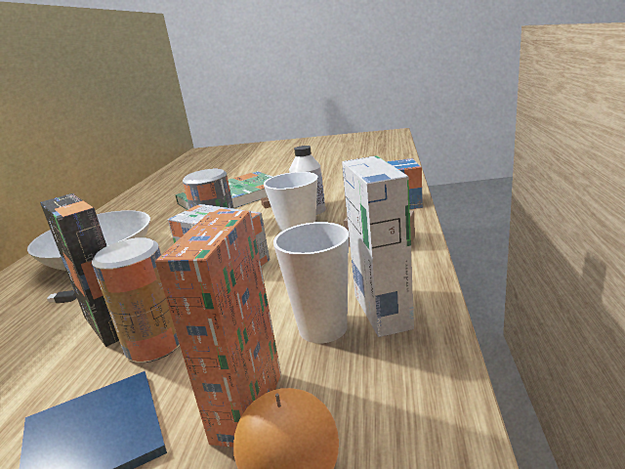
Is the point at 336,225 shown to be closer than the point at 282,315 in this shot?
Yes

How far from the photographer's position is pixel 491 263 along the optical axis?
2210 mm

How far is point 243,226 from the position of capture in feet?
1.170

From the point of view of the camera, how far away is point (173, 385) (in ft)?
1.460

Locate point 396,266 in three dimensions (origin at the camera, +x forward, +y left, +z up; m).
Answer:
(0.445, -0.084, -0.032)

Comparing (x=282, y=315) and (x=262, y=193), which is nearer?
(x=282, y=315)

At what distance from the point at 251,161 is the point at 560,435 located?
1.096 m

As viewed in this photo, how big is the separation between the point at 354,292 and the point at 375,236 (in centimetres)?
14.2

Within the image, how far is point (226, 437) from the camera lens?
363mm

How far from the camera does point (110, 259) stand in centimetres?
44.3

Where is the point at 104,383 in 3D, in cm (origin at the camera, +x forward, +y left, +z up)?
(46.0, 21.3, -15.3)

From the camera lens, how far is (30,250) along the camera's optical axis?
27.62 inches

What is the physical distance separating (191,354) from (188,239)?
0.278 ft

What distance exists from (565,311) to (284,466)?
1007 millimetres

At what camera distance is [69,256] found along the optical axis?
484 millimetres

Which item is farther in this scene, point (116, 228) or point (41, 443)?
point (116, 228)

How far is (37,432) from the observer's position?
0.396m
